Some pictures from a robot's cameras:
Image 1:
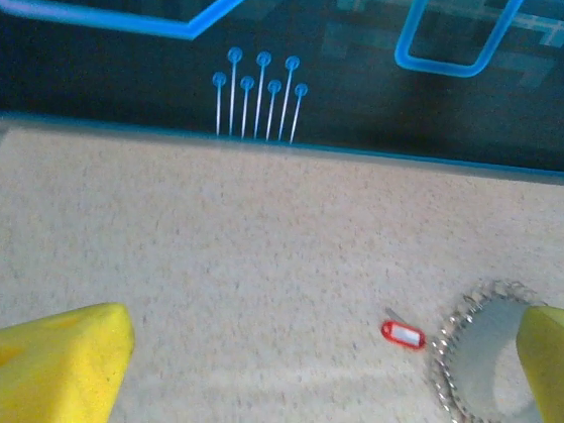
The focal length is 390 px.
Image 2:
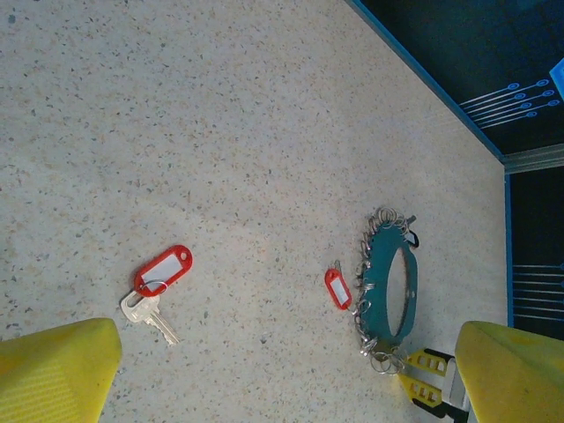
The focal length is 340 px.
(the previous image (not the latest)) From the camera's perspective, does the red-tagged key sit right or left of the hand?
right
